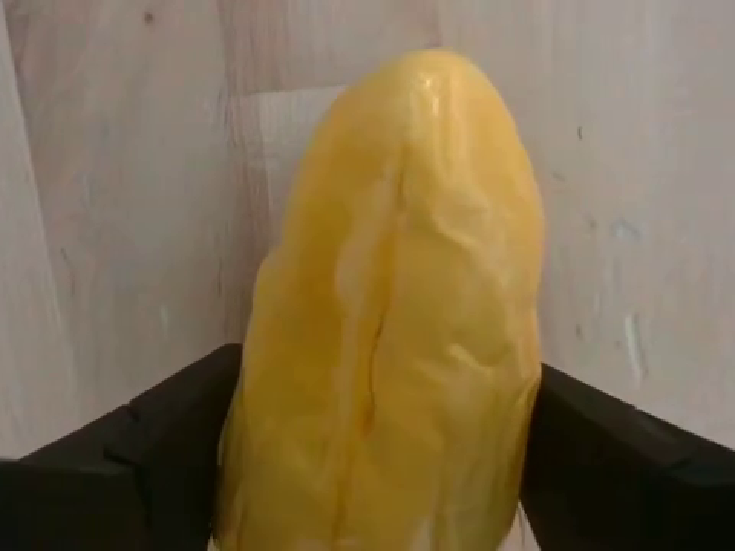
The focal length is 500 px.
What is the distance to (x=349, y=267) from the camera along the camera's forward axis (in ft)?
0.226

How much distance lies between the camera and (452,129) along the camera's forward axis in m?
0.073

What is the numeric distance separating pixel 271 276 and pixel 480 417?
3.6 centimetres

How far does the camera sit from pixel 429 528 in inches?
2.67

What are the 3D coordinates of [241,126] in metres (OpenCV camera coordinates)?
(-0.028, -0.033, 0.108)

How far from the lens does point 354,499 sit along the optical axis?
2.64 inches

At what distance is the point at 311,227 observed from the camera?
7.1 centimetres

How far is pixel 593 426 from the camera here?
0.240ft

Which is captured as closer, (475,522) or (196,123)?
(475,522)

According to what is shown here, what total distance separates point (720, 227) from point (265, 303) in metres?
0.107

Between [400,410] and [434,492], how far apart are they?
0.012 m

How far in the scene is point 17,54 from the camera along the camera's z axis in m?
0.102

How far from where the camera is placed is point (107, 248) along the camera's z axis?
0.110 m

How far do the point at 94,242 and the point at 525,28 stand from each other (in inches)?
4.22

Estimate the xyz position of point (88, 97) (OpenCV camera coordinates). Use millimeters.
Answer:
(-62, -40, 105)

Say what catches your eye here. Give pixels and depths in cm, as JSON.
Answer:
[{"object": "yellow-orange oblong fruit", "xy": [380, 306], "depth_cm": 6.9}]

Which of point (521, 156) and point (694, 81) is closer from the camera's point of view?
point (521, 156)
